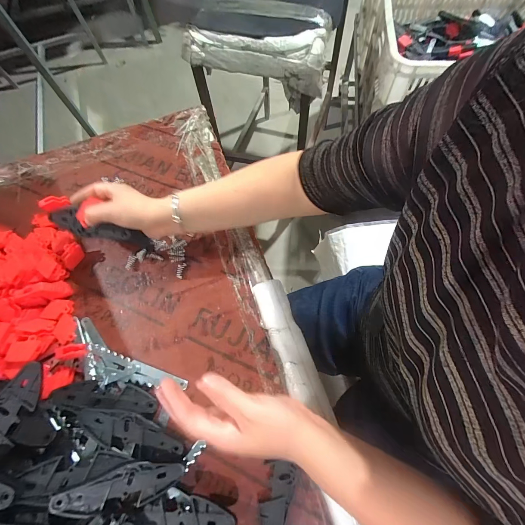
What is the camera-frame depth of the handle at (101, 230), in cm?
38.5
